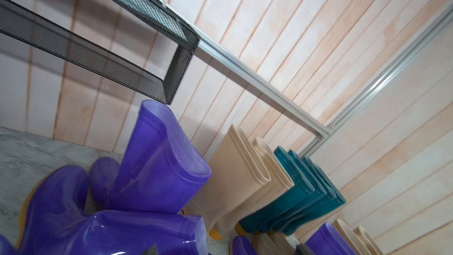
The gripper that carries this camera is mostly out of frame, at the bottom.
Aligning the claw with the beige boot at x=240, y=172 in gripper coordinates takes 30 millimeters to the right and 118 millimeters down.
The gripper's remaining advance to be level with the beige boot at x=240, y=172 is 252 millimeters.
